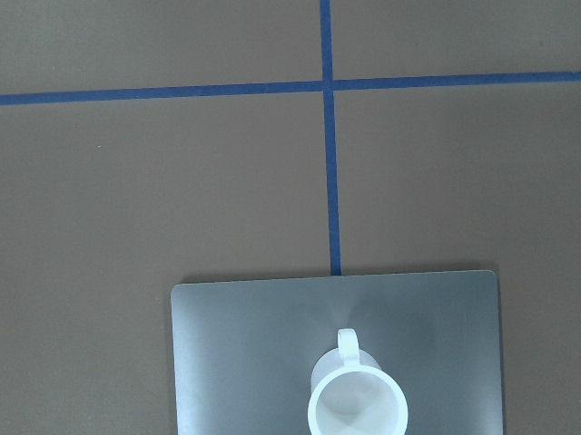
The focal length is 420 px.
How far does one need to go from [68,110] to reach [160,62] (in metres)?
0.097

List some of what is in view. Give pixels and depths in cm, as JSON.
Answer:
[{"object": "laptop", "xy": [246, 353], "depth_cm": 39.2}, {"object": "cup", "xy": [355, 399], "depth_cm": 37.8}]

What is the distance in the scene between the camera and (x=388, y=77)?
1.295 ft

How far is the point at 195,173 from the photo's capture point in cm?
39.7

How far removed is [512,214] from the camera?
39.6cm

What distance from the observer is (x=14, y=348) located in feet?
1.309

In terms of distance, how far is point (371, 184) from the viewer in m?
0.396

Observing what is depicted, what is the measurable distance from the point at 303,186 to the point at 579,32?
0.974 feet

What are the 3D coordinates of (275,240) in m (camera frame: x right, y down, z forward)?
(-0.015, 0.019, 0.397)

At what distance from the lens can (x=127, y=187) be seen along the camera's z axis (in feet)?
1.303

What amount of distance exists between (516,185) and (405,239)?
0.381 ft

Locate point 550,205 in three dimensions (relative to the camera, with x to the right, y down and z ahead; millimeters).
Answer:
(243, -14, 395)

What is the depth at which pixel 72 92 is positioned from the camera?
1.301 feet

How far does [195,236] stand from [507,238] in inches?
11.54

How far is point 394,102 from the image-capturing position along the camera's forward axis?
1.296ft
